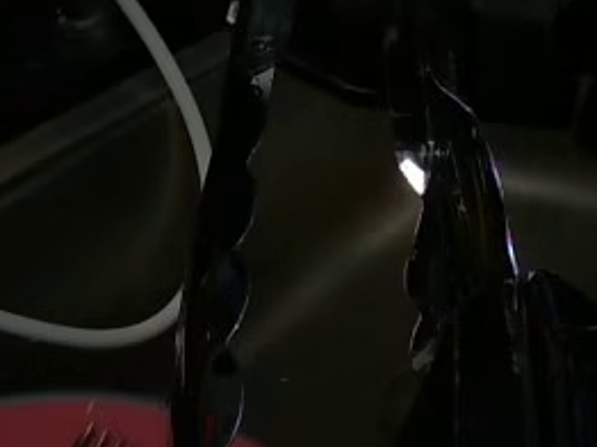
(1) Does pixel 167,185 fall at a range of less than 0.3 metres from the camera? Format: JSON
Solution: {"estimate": false}
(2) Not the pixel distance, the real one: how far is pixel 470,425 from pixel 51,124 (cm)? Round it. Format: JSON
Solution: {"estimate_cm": 51}
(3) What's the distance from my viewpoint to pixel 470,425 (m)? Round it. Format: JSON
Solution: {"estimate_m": 0.08}
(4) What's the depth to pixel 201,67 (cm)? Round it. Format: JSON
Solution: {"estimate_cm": 60}
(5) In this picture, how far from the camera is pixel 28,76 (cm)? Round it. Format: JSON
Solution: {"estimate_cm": 58}
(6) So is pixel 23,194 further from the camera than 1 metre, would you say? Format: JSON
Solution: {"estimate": false}
